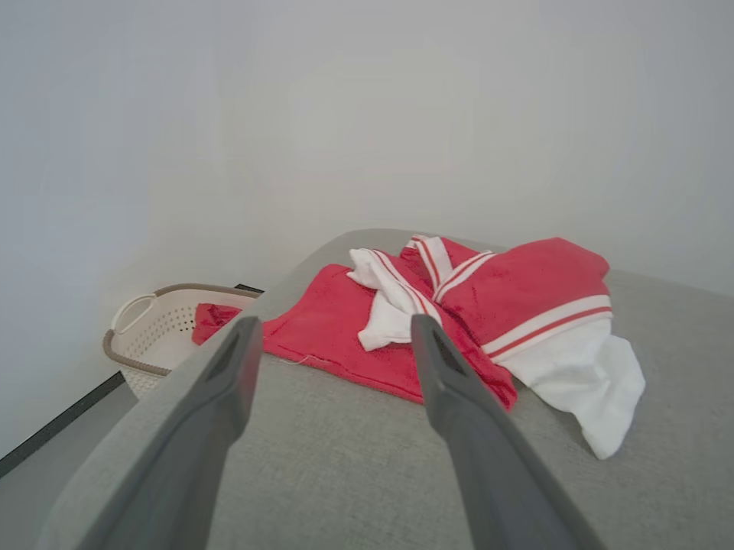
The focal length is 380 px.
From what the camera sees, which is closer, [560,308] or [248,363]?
[248,363]

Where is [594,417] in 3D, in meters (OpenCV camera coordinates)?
(0.142, 0.089, 0.245)

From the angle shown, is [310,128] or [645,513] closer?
[645,513]

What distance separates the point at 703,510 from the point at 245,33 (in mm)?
853

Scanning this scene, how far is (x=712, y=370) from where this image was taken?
28.8cm

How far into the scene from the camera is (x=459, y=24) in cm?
55.2

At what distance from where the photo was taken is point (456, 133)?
0.636 metres

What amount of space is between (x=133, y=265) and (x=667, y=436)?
0.820 metres

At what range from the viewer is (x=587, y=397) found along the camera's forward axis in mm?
256

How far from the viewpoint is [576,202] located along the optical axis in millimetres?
621

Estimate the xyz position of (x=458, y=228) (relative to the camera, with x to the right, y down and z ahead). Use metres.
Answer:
(0.169, -0.088, 0.713)

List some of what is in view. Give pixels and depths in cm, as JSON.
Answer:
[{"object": "basket", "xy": [152, 329], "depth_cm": 73.2}]

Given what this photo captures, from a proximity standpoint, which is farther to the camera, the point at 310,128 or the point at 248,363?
the point at 310,128

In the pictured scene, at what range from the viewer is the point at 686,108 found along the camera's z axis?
515mm

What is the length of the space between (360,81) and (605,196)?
1.453ft

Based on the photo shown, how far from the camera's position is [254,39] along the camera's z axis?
0.675 m

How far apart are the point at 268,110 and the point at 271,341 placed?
594mm

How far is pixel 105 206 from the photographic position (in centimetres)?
63.1
